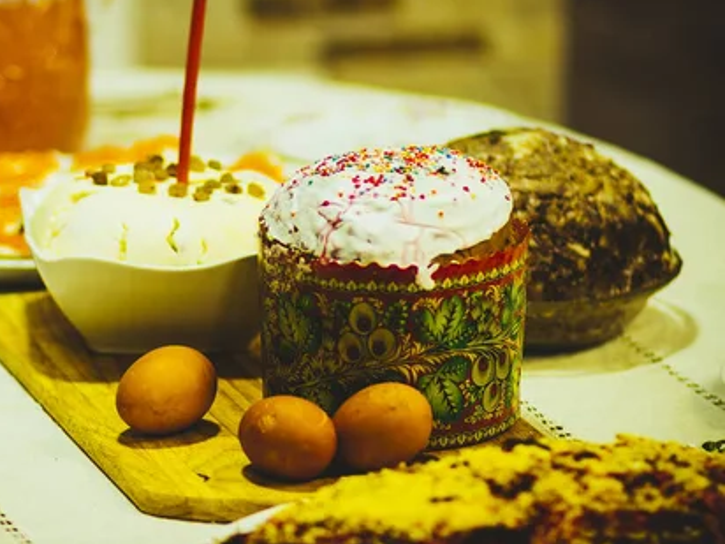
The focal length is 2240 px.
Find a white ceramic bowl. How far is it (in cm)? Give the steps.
Position in the image: (148, 298)
Edge pixels: (37, 270), (257, 324)
Size in the image = √((257 - 37)² + (324 - 270)²) = 227 px
True size ≈ 12.7 cm
Distance = focal length × true size / size in the image = 2240 × 12.7 / 227 = 125.3 cm
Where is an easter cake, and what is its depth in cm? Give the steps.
Position in the image: (396, 284)
Edge pixels: (294, 175), (516, 418)
Size in the image = √((516 - 294)² + (418 - 175)²) = 329 px
True size ≈ 16.4 cm
Distance = focal length × true size / size in the image = 2240 × 16.4 / 329 = 111.7 cm
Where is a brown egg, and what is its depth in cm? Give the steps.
Position in the image: (166, 389)
Edge pixels: (118, 412), (213, 367)
Size in the image = √((213 - 118)² + (412 - 367)²) = 105 px
True size ≈ 5.4 cm
Distance = focal length × true size / size in the image = 2240 × 5.4 / 105 = 115.2 cm
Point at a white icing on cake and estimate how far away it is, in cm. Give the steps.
Position in the image: (389, 206)
Edge pixels: (261, 215), (511, 199)
Size in the image = √((511 - 261)² + (215 - 199)²) = 251 px
True size ≈ 12.5 cm
Distance = focal length × true size / size in the image = 2240 × 12.5 / 251 = 111.6 cm
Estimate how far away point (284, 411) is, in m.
1.087
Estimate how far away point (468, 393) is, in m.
1.123
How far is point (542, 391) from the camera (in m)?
1.224
